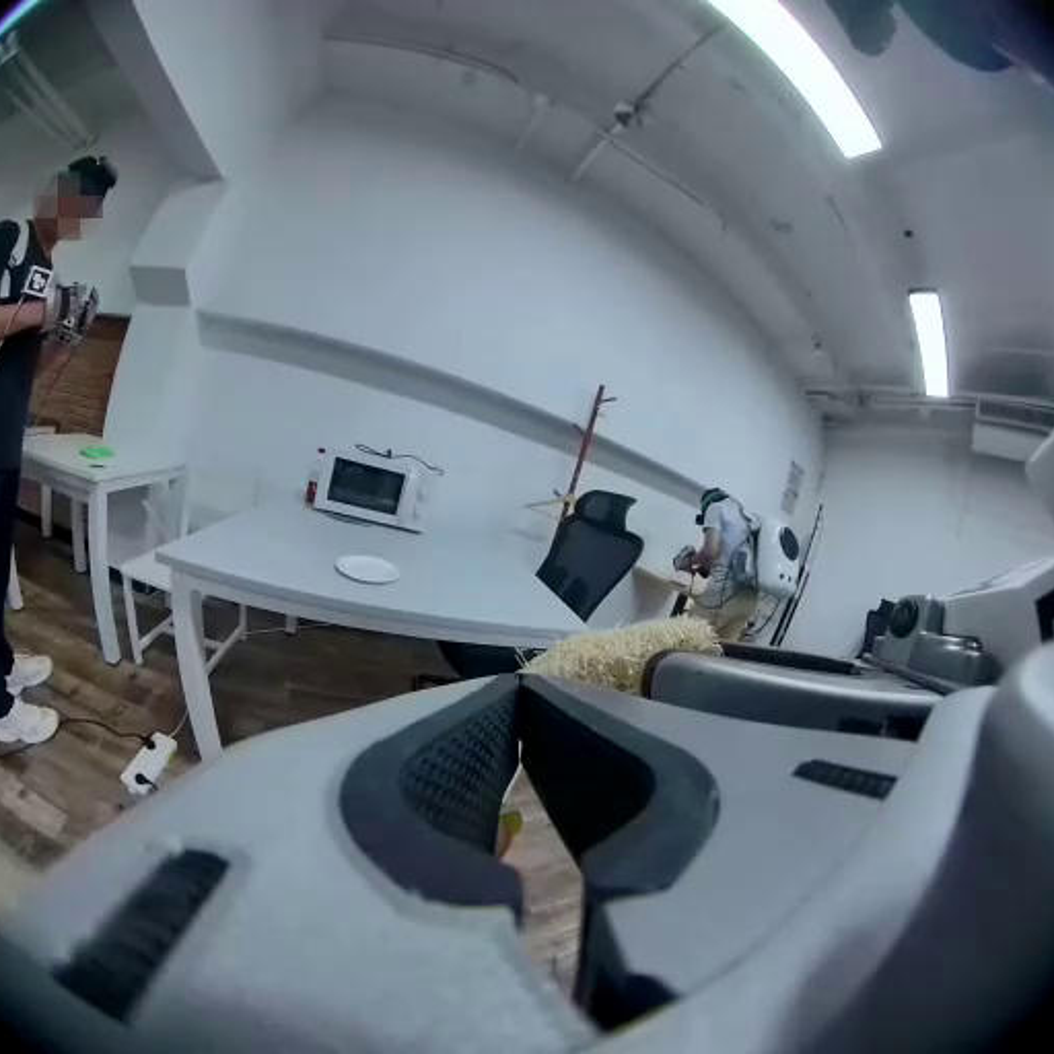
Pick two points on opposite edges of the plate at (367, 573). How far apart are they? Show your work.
True size ~ 14.4 cm
Opposite edges: (336, 569), (398, 569)
Size in pixels = 398 - 336 = 62 px
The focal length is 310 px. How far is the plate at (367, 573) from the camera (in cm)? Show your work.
Depth = focal length * true size / size in pixels = 310 * 14.4 / 62 = 72.0 cm
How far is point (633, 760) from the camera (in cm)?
5.7
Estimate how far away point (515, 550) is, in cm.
182.6
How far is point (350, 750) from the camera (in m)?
0.06
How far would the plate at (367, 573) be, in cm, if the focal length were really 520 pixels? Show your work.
Depth = focal length * true size / size in pixels = 520 * 14.4 / 62 = 120.8 cm
